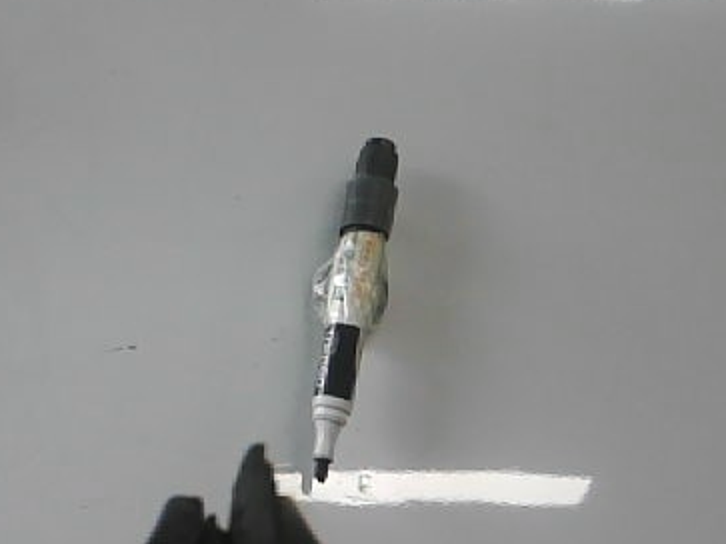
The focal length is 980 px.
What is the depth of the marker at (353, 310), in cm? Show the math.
Actual size ≈ 2.6 cm
Opposite edges: (314, 307), (382, 313)
Size in pixels = √((382 - 314)² + (313 - 307)²) = 68 px
Distance from the camera = focal length × actual size / size in pixels = 980 × 2.6 / 68 = 37.5 cm
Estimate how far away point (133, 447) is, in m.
0.38
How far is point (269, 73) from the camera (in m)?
0.42
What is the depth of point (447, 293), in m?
0.40
